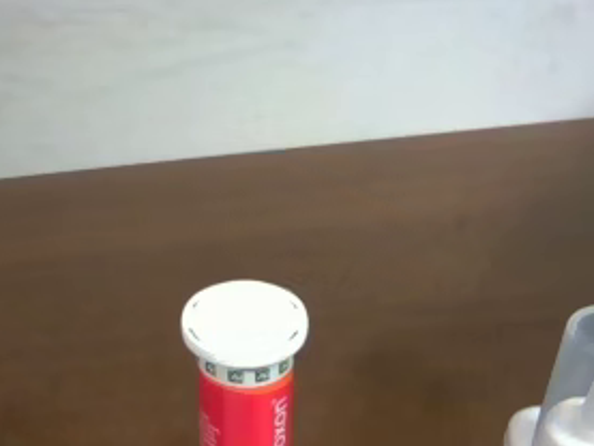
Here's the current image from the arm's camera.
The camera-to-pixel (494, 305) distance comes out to 17.4 in.
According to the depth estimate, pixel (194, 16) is 22.6 in from the camera.
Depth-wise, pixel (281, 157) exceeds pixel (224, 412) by 17.6 in.
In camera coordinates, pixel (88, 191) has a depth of 22.4 in.
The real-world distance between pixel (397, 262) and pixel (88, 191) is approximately 10.2 in.
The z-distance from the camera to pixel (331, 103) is 25.4 in.
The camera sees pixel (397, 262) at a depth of 19.0 in.
